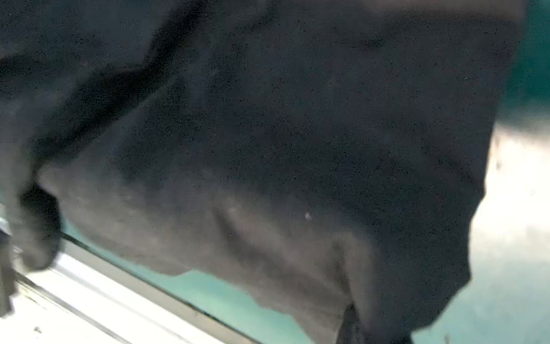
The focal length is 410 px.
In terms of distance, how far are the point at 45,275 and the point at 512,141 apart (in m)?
0.33

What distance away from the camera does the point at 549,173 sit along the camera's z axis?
12.7cm

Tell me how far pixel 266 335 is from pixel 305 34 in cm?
16.7

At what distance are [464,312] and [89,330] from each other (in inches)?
10.55

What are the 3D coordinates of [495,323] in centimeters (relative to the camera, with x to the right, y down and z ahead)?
(9.0, 5.8, 16.2)

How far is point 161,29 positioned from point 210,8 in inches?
0.72

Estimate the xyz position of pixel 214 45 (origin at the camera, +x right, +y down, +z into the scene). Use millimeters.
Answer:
(-20, -41, 143)

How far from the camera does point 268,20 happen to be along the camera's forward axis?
0.14m

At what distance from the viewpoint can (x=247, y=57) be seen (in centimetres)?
13.6

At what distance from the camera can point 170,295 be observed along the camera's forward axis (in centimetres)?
27.8

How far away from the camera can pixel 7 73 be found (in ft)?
0.53

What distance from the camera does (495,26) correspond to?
0.12 m

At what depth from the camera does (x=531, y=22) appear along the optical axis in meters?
0.11

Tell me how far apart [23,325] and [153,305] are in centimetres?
15.7

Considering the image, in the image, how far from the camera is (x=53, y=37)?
165 mm

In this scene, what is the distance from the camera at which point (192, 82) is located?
0.14 metres

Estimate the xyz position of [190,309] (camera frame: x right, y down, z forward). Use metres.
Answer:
(-0.045, 0.073, 0.272)
